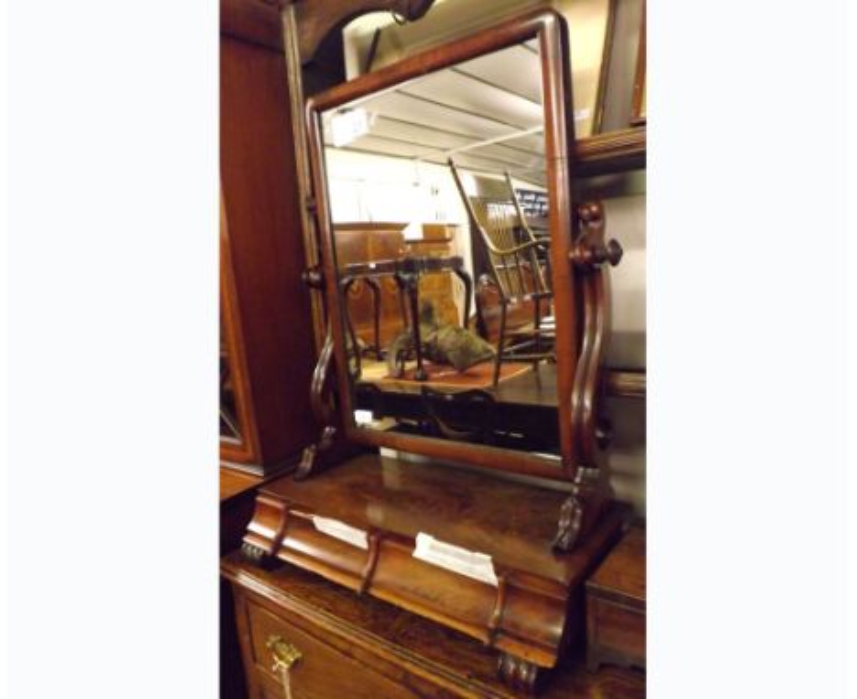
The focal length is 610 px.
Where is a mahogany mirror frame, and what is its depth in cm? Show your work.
Position in the image: (559, 233)
Opposite edges: (471, 463), (478, 32)
Size in pixels = √((478 - 471)² + (463 - 32)²) = 431 px
Real size ≈ 66.7 cm
Distance from the camera = focal length · real size / size in pixels = 610 · 66.7 / 431 = 94.4 cm
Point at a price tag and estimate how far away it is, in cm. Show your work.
Position in the image: (455, 559)
Opposite edges: (416, 544), (495, 575)
Size in pixels = √((495 - 416)² + (575 - 544)²) = 85 px
Real size ≈ 13.3 cm
Distance from the camera = focal length · real size / size in pixels = 610 · 13.3 / 85 = 95.4 cm
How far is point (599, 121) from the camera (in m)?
1.01
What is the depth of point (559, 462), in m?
1.00
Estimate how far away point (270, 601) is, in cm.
115.3
